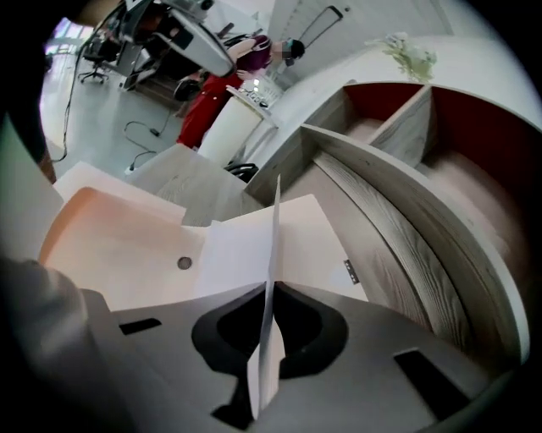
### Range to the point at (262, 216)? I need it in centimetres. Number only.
24.5

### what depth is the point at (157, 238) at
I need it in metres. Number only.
0.181

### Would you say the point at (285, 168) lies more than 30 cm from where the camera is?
Yes.

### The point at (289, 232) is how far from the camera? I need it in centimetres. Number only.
21.6

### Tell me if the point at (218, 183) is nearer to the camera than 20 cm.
No.

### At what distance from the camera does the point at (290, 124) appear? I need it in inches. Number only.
38.1

